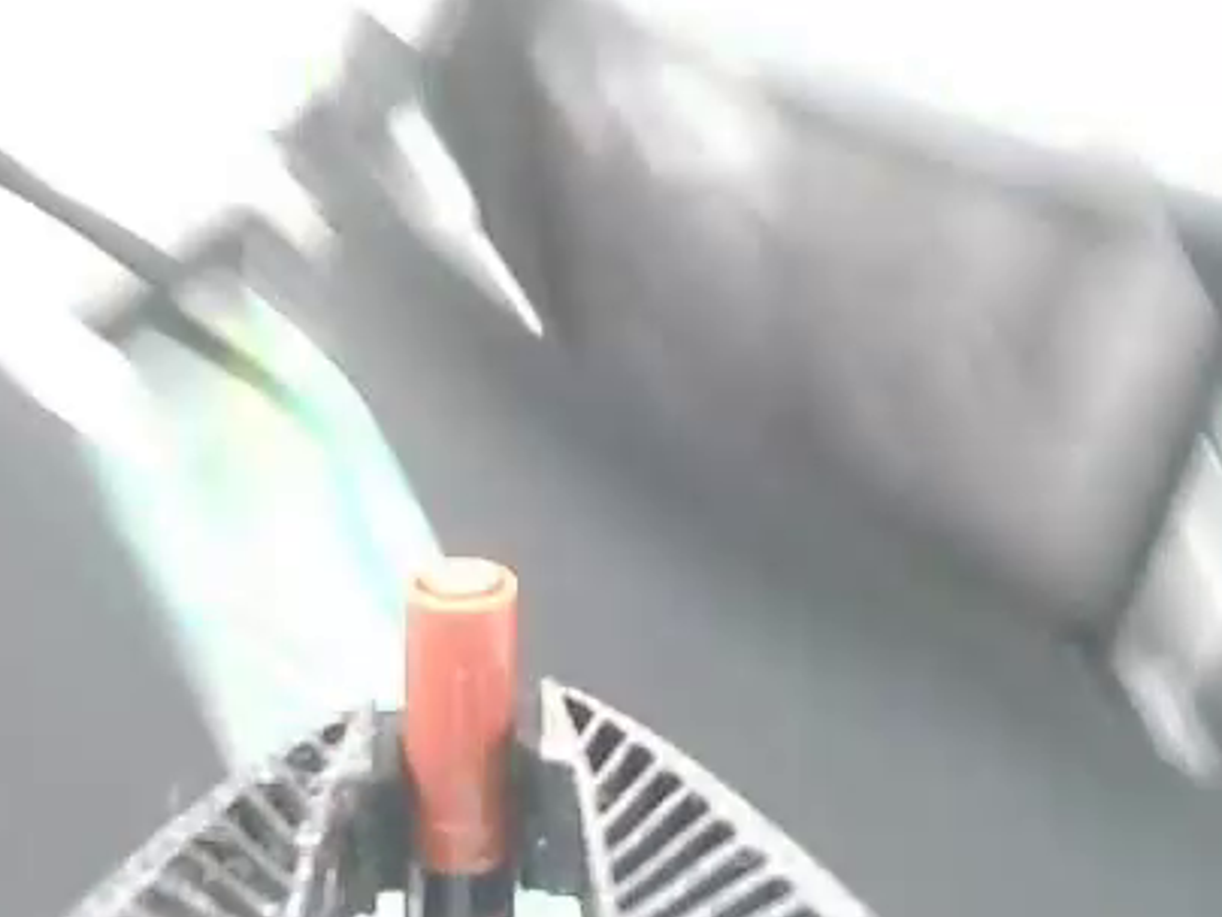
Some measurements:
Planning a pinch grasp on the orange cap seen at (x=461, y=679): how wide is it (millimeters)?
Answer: around 10 millimeters
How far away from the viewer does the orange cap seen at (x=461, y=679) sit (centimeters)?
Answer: around 12.4 centimeters
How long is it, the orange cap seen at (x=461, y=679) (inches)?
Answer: around 1.2 inches
